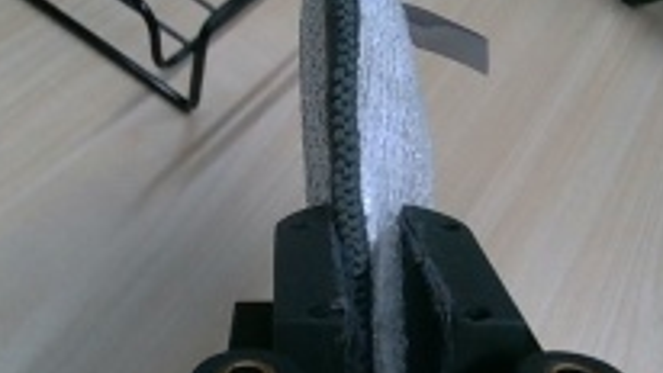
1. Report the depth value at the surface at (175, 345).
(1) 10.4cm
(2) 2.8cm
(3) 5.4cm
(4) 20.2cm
(4) 20.2cm
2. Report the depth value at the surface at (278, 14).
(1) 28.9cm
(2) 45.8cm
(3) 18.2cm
(1) 28.9cm
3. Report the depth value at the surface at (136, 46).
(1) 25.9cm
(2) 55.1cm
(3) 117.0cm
(1) 25.9cm
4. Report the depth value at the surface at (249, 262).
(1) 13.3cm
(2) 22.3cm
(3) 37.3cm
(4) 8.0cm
(2) 22.3cm
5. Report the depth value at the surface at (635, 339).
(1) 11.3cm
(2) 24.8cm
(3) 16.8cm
(2) 24.8cm
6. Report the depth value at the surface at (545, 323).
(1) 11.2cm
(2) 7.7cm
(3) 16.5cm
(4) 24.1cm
(4) 24.1cm
